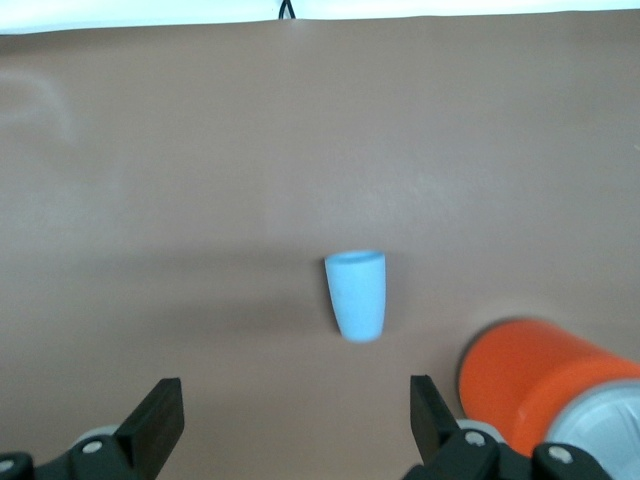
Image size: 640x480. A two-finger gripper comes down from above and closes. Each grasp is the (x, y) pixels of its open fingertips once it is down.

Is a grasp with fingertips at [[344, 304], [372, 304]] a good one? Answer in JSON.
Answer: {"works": false, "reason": "too_narrow"}

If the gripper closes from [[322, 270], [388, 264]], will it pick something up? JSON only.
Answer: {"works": true}

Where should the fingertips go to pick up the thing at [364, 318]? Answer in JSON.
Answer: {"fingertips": [[323, 299], [392, 297]]}

